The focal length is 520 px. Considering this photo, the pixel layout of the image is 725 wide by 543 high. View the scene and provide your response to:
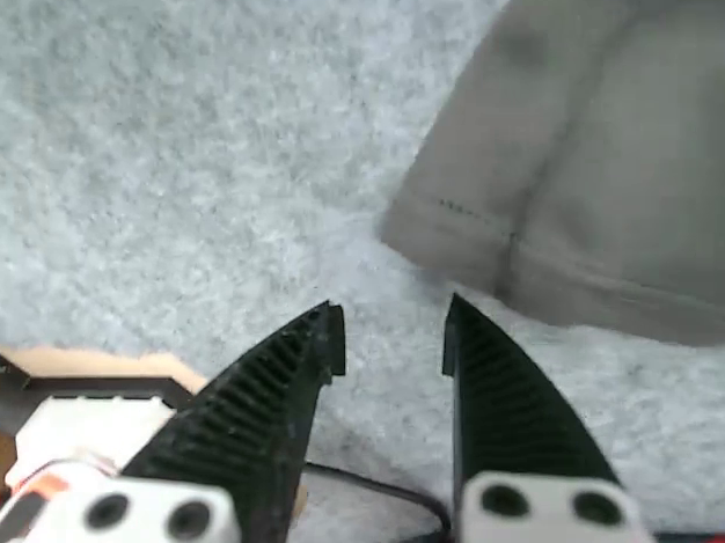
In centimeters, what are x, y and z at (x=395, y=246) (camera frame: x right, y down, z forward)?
(0.9, -0.7, 13.7)

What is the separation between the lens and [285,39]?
0.110m

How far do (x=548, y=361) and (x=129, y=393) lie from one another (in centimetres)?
14.1

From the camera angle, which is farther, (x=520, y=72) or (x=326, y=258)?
(x=326, y=258)

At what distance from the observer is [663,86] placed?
0.104 m

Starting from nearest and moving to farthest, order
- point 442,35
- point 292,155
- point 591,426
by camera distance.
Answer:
point 442,35, point 292,155, point 591,426

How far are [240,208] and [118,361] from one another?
0.279 ft

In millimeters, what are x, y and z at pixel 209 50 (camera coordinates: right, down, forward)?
(-33, -48, 113)

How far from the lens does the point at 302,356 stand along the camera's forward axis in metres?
0.114

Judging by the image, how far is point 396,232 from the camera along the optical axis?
5.28 inches

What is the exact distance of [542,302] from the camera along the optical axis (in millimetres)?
137

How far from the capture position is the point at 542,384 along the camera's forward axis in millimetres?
99

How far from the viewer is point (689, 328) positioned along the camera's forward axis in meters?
0.135

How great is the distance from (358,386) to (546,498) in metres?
0.100

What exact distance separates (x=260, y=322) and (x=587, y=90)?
0.107m

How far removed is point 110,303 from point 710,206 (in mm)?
165

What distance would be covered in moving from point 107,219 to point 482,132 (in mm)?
103

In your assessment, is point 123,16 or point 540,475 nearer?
point 540,475

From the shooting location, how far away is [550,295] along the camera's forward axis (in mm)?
135

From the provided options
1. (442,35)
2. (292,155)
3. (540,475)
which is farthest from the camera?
(292,155)

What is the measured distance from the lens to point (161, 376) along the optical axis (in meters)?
0.185

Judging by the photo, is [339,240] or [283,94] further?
[339,240]

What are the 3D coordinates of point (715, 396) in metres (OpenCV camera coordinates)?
(0.100, 0.035, 0.151)
